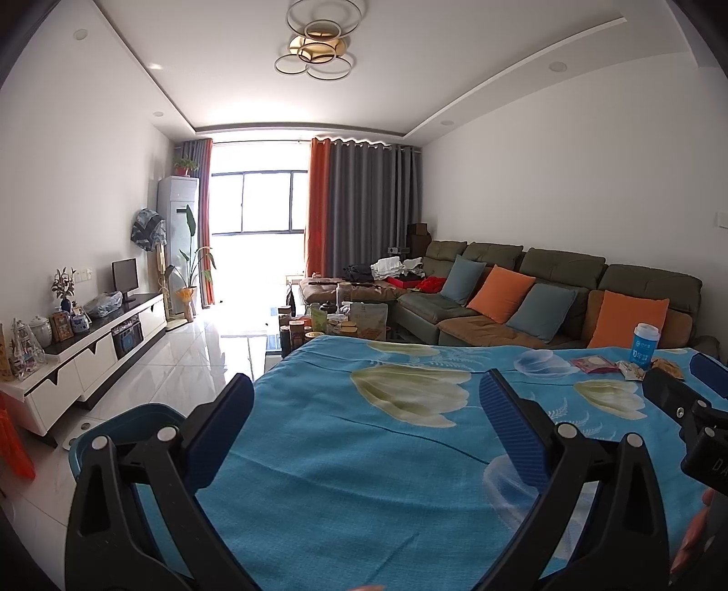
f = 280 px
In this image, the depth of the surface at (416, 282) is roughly 277 centimetres.
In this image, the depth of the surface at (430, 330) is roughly 195 centimetres.
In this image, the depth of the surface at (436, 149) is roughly 343 centimetres.
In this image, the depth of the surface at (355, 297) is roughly 247 centimetres.
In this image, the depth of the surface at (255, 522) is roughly 13 centimetres.
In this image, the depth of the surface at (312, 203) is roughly 355 centimetres.
